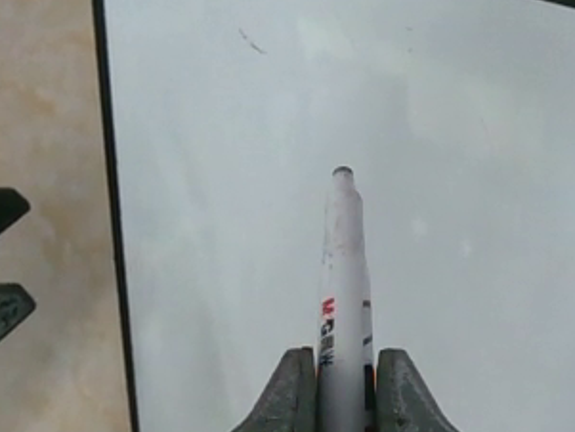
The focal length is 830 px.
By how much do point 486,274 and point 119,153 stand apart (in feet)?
0.531

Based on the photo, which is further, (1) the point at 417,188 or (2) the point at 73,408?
(2) the point at 73,408

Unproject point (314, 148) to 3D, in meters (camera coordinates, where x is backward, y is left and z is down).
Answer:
(-0.287, -0.010, -0.023)

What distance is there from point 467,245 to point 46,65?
39.9 centimetres

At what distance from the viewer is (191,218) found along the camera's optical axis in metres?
0.339

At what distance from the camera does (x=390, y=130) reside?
26.6 centimetres

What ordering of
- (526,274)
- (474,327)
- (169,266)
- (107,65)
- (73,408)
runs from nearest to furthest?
(526,274), (474,327), (107,65), (169,266), (73,408)

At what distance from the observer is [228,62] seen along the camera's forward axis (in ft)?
0.962

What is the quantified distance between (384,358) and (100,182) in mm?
433

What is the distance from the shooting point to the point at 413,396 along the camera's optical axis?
10.9 centimetres

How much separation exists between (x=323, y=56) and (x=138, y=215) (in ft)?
0.414

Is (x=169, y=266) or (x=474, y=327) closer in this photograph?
(x=474, y=327)

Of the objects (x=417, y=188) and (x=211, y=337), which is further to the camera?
(x=211, y=337)

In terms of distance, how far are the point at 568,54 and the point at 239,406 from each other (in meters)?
0.225

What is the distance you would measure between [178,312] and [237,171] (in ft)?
0.288

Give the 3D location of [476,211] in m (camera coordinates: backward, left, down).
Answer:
(-0.260, -0.061, -0.002)

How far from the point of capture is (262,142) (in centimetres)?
30.0

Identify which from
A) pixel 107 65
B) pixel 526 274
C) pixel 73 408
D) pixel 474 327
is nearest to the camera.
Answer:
pixel 526 274

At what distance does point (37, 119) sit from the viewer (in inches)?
22.48

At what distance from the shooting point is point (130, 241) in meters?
0.369

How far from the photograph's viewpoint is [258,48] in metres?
0.283

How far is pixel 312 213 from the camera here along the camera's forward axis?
30.1 centimetres

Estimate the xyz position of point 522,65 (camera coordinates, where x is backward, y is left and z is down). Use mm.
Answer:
(-231, -67, -43)
